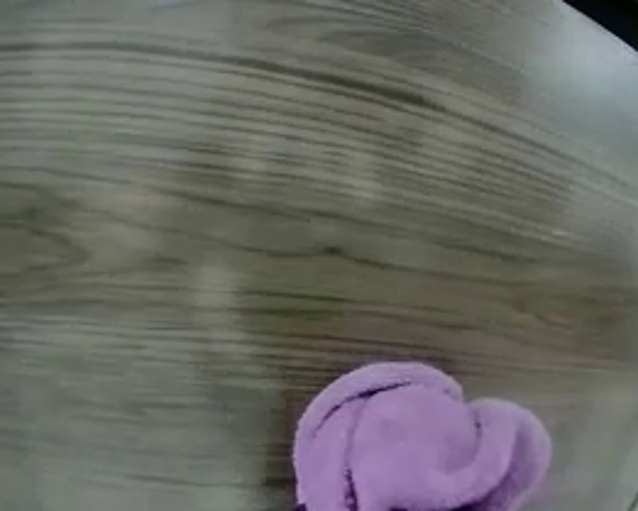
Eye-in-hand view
I want to know how far the spot at pixel (138, 172) is from the camera.
[A] 3.1 cm
[B] 10.3 cm
[C] 5.7 cm

B

The spot at pixel (380, 433) closer than 6.7 cm to the lens?
[A] No
[B] Yes

A

What is the depth separation between the spot at pixel (426, 431) and the spot at pixel (431, 18), the farther of the two?
[A] 0.7 cm
[B] 1.3 cm
[C] 2.4 cm

C

The spot at pixel (304, 18): less than 6.1 cm from camera?
[A] Yes
[B] No

B

What distance separates the spot at pixel (138, 172) from the spot at pixel (333, 62)?
[A] 6.4 cm
[B] 12.5 cm

A

what is distance of the spot at pixel (328, 411) to the camera
[A] 9.6 cm
[B] 5.4 cm

A

